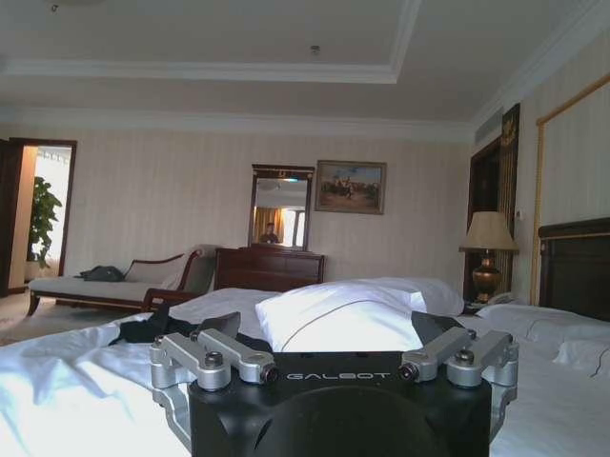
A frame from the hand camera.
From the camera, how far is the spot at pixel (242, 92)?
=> 367.2 centimetres
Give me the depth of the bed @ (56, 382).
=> 75.3 centimetres
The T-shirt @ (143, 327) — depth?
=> 104.6 centimetres
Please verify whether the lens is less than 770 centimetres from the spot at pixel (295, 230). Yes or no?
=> yes
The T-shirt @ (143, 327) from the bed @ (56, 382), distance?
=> 29.9 centimetres
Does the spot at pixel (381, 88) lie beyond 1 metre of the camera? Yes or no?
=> yes
